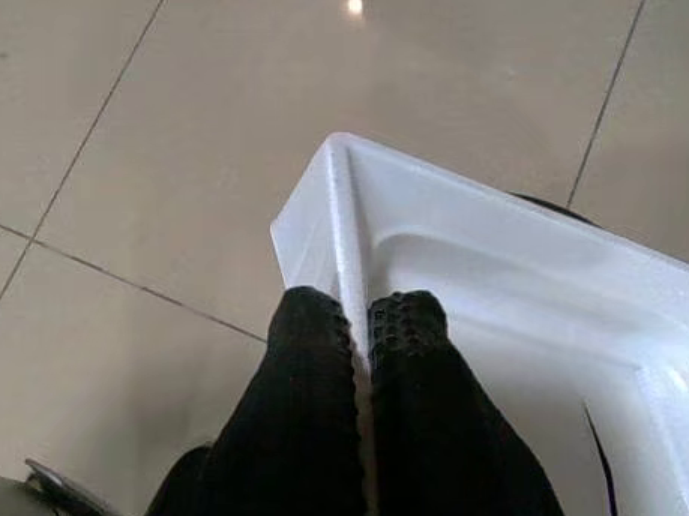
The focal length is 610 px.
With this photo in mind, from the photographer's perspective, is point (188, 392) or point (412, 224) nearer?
point (412, 224)

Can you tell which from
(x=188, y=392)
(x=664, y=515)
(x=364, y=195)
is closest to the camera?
(x=364, y=195)

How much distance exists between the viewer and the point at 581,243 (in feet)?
0.492

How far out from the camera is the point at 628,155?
2.033 feet

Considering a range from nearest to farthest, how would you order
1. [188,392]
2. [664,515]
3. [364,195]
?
[364,195] < [664,515] < [188,392]

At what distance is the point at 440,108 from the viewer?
0.659m

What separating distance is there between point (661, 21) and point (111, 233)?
632 mm

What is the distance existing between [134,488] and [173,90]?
443 mm

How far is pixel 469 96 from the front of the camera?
0.659m

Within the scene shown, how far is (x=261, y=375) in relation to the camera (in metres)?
0.074

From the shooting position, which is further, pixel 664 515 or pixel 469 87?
pixel 469 87

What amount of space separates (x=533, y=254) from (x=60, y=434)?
1.966 feet

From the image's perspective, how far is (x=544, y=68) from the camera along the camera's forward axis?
65.7cm

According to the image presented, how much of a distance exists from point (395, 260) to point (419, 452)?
8.3cm

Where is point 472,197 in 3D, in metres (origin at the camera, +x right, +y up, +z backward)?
(0.027, 0.013, -0.132)

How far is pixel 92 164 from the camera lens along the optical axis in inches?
27.08

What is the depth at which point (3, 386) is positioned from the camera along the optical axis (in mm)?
634

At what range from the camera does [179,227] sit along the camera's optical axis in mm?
654

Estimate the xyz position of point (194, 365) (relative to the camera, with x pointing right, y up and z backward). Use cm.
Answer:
(-15.3, -10.8, -60.3)

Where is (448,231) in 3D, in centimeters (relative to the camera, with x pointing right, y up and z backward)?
(2.3, 0.6, -14.0)

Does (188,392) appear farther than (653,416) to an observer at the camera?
Yes

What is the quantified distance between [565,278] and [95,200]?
61.7 cm

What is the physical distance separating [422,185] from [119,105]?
66.8 cm
